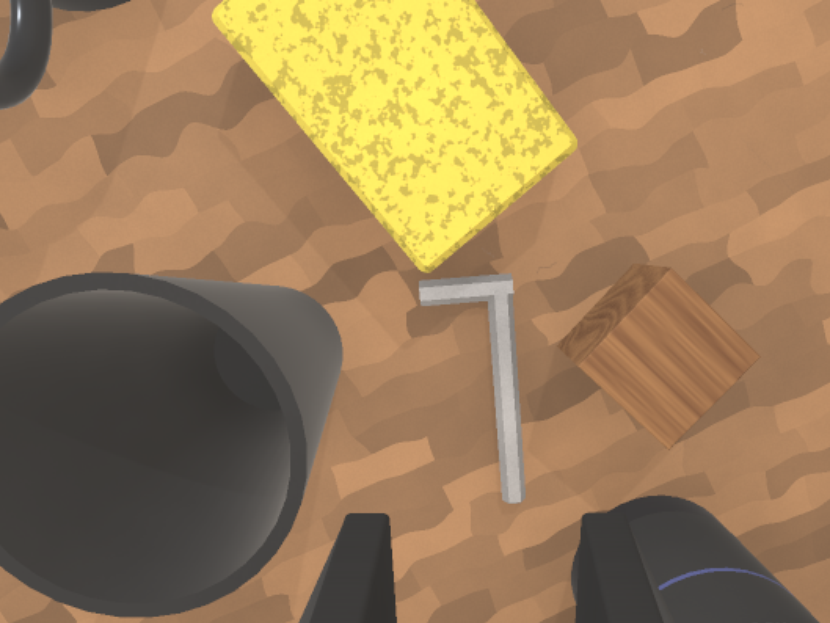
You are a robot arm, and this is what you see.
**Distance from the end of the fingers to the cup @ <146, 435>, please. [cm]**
10.6 cm from the fingertips.

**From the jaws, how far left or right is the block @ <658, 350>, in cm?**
5.1 cm right, roughly.

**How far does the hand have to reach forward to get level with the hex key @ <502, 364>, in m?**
Approximately 0.112 m.

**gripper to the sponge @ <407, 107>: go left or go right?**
Left for the sponge @ <407, 107>.

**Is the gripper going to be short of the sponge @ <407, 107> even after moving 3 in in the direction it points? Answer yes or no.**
yes

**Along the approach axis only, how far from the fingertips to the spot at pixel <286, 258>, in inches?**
The spot at pixel <286, 258> is 4.8 in ahead.

